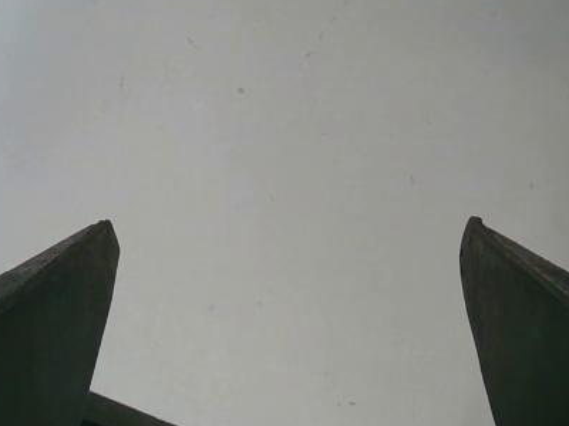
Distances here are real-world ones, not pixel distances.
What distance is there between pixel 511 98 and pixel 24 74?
39.6 centimetres

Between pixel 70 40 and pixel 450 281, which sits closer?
pixel 450 281

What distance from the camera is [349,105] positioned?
0.433m

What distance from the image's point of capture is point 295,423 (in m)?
0.426

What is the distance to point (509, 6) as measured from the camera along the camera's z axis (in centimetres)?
40.4

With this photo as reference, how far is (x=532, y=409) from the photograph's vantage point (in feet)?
0.350

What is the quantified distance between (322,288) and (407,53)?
0.175 metres

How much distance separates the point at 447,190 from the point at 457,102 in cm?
6.0

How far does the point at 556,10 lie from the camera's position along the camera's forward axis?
395mm

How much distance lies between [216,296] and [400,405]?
0.147 m

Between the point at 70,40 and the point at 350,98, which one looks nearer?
the point at 350,98

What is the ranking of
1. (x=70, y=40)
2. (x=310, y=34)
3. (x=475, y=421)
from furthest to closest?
1. (x=70, y=40)
2. (x=310, y=34)
3. (x=475, y=421)

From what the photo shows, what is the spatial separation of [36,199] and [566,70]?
0.414m

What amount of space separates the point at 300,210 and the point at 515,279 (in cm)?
32.5

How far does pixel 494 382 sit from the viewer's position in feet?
0.415

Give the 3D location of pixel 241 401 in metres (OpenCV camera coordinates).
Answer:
(-0.030, 0.131, 0.439)

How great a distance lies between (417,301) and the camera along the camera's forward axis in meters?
0.408

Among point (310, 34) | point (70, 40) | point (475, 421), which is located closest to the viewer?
point (475, 421)

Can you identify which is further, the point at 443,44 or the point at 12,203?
the point at 12,203

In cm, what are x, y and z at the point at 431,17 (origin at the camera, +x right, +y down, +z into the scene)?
(10.3, -13.7, 42.0)

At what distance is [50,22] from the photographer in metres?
0.520

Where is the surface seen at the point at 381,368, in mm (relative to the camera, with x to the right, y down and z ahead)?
(64, 102, 411)

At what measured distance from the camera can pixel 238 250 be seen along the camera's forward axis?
0.449 metres
